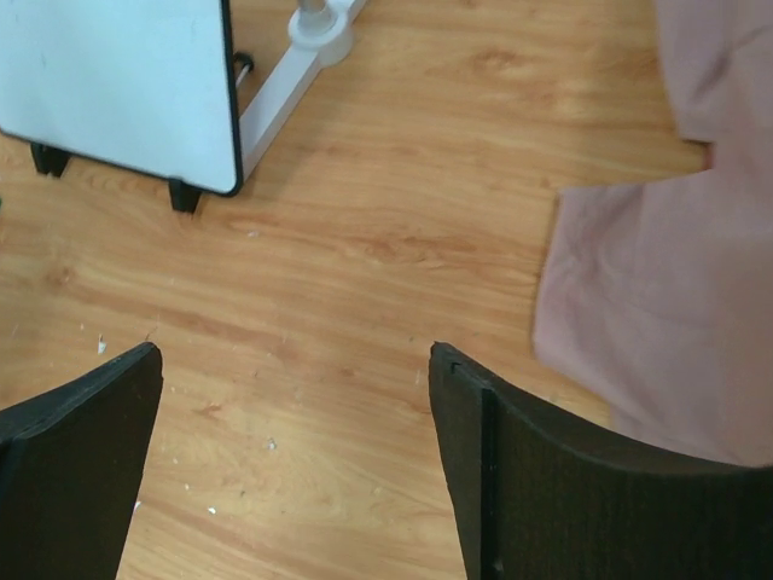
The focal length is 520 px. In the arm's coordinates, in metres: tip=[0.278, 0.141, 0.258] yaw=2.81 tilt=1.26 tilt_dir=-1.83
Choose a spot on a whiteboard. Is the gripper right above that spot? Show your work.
Whiteboard: pixel (104, 73)
Where the gripper would land: (378, 439)
Error right in the image: about -0.191 m
Error up in the image: about 0.270 m
Image right, in the arm's axes = (cos(yaw), sin(yaw)) = (cos(2.81), sin(2.81)) = (-0.946, 0.326)
Image up, in the arm's axes = (-sin(yaw), cos(yaw)) = (-0.326, -0.946)
Move = error right * image right + error up * image up = -0.191 * (-0.946, 0.326) + 0.270 * (-0.326, -0.946) = (0.093, -0.318) m
Goal = tip + move = (0.278, 0.141) + (0.093, -0.318) = (0.371, -0.177) m
Length of the move = sqrt(0.093^2 + (-0.318)^2) = 0.331 m
Lined up (within 0.02 m)? 0.331 >= 0.02, so no
